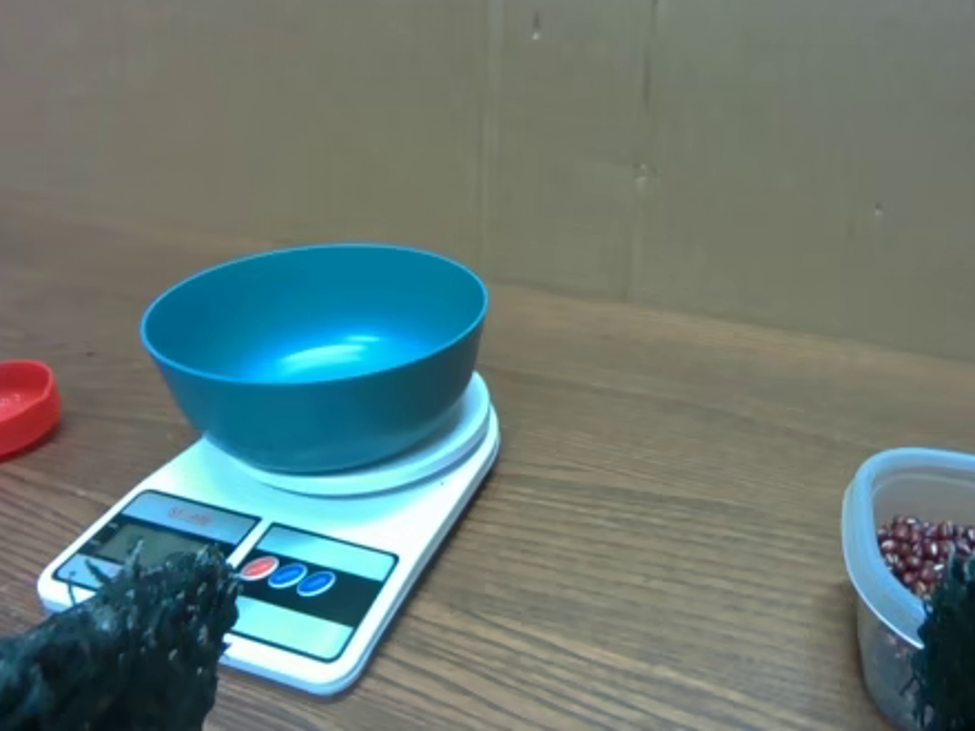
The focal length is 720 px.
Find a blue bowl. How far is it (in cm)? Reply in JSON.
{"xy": [313, 340], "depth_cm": 44.4}
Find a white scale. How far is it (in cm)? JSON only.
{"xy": [329, 539], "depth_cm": 33.0}
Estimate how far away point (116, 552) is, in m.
0.32
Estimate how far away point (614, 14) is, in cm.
57.2
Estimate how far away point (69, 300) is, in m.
0.59
